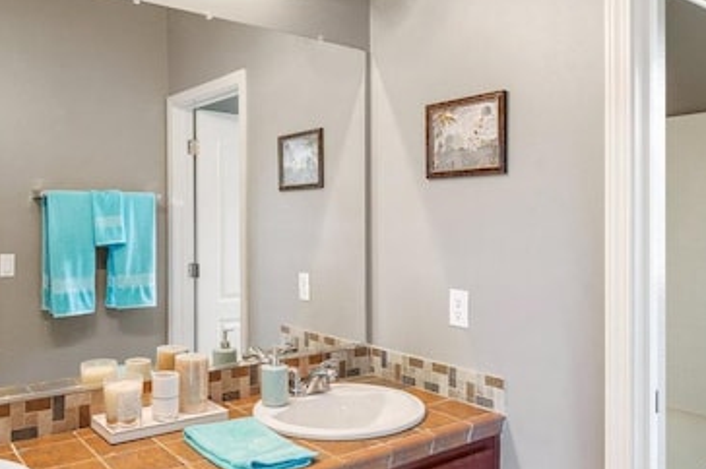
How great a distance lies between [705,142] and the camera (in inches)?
122

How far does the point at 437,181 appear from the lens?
6.42ft

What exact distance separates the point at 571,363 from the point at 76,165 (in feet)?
4.60

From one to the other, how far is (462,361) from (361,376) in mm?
398

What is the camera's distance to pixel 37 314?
4.95 ft

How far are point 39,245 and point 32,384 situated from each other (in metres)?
0.35

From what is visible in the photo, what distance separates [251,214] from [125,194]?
446 mm

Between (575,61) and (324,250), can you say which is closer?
(575,61)

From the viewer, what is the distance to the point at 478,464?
175 centimetres

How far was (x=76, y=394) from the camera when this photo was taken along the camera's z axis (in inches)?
58.8

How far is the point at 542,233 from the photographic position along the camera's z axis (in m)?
1.72

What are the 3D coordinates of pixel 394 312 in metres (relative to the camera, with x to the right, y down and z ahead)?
(0.13, 0.26, 2.11)

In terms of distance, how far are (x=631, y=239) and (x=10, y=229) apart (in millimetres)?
1514

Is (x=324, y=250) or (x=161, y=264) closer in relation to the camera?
(x=161, y=264)

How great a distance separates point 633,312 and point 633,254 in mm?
137

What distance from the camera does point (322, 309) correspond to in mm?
2121

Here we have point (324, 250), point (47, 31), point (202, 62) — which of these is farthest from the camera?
point (324, 250)

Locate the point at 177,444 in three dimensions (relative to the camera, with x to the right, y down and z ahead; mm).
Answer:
(-422, 501, 1433)

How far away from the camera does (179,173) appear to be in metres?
1.79

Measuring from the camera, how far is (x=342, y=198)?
215 cm

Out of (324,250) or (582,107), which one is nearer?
(582,107)

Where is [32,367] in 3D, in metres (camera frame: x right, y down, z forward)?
(-0.82, 0.34, 1.47)

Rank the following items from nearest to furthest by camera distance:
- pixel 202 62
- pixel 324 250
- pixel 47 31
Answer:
pixel 47 31 < pixel 202 62 < pixel 324 250
